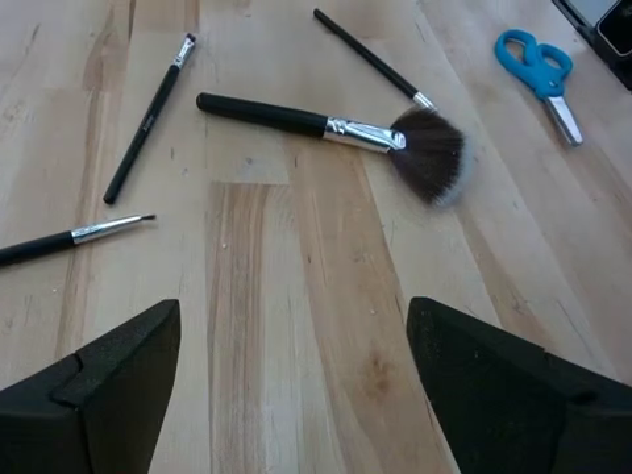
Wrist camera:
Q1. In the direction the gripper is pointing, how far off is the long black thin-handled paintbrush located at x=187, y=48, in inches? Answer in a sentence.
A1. Along where the gripper points, the separation between its tips and the long black thin-handled paintbrush located at x=187, y=48 is 7.2 in.

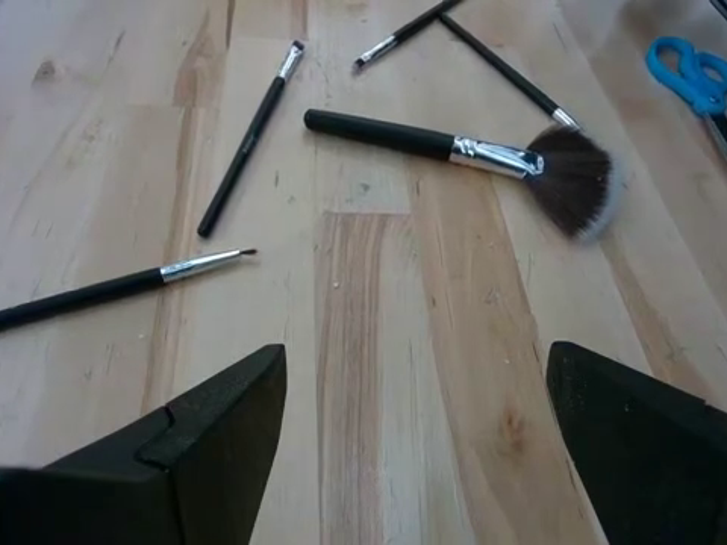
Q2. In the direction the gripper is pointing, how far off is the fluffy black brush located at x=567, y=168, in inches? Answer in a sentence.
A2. Along where the gripper points, the separation between its tips and the fluffy black brush located at x=567, y=168 is 5.3 in.

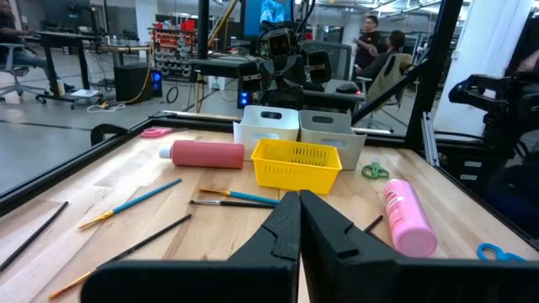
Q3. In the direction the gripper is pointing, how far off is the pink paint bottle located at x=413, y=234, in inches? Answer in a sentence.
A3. Along where the gripper points, the separation between its tips and the pink paint bottle located at x=413, y=234 is 6.9 in.

